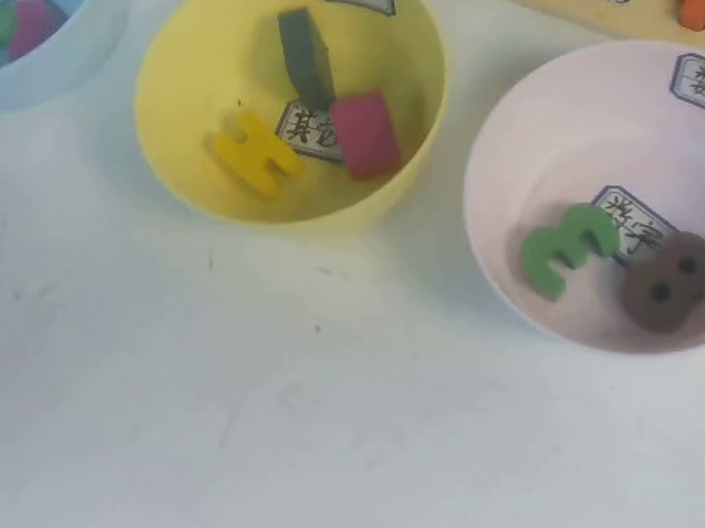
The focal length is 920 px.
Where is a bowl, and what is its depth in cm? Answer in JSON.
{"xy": [562, 143], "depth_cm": 36.5}
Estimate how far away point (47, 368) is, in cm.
36.2
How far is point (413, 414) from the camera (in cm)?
34.0
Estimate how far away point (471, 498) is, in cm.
32.7
